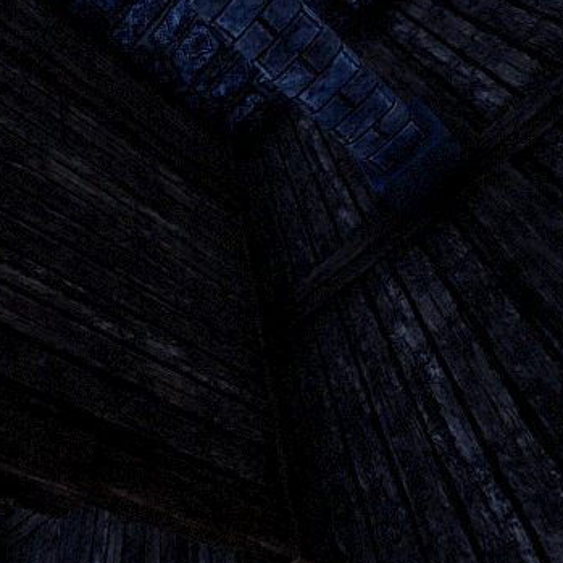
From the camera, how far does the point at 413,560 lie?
97.9 inches

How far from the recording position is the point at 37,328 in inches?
84.4

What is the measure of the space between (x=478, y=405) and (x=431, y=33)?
10.2 ft

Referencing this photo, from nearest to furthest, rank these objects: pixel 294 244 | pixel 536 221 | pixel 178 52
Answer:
pixel 536 221
pixel 294 244
pixel 178 52

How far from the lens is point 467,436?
257cm

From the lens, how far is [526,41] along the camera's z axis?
3.42 metres

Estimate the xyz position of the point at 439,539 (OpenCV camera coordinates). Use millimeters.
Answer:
(640, 1068, 2452)

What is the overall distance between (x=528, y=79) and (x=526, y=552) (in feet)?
8.34

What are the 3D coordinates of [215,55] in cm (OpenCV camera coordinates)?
(-71, -240, 516)

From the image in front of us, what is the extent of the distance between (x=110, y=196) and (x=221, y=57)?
275 centimetres

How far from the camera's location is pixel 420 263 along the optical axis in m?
3.22

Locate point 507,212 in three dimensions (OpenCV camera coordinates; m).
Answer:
(1.17, -0.40, 2.91)

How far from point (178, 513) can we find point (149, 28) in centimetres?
452

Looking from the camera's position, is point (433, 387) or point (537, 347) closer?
point (537, 347)

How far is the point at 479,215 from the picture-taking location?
303 centimetres

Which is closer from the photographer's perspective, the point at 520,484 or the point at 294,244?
the point at 520,484

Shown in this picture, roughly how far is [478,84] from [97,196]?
2630 millimetres

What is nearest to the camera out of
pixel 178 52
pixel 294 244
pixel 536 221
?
pixel 536 221

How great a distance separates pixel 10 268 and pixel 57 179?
2.80 feet

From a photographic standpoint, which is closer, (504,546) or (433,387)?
(504,546)

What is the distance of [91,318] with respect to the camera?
242 centimetres

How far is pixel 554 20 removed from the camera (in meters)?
3.35

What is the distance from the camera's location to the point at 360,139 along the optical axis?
3.02 metres
